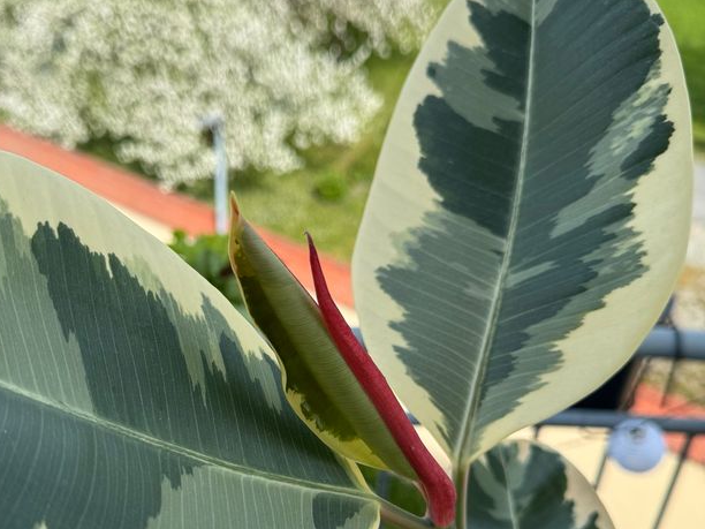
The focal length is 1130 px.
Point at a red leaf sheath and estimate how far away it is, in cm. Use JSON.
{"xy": [386, 402], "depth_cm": 31.1}
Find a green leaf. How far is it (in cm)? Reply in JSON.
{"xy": [524, 193], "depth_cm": 32.7}
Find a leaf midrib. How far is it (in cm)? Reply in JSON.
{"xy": [514, 224], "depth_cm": 32.7}
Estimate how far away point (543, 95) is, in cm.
32.5
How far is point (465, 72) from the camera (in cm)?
32.7
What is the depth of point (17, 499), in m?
0.302
